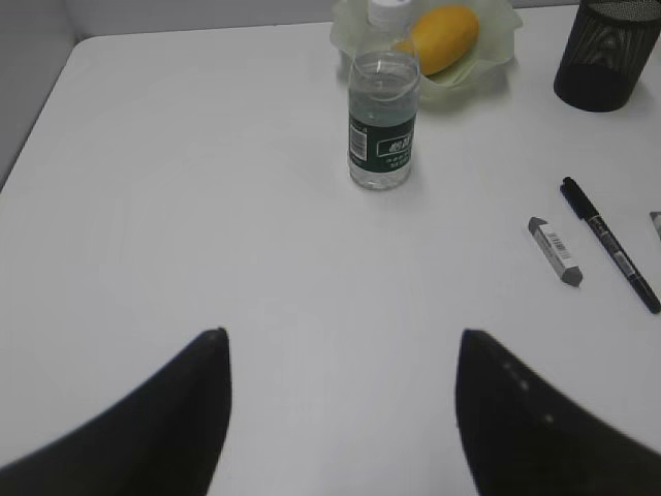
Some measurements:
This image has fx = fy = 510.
Suppose a grasp at the current spot misses the rectangular eraser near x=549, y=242. Seen from the camera, which side of the empty grasp is the rectangular eraser on, left or right?

Right

If I draw an arrow from the gripper to the rectangular eraser, does it point right or left?

Right

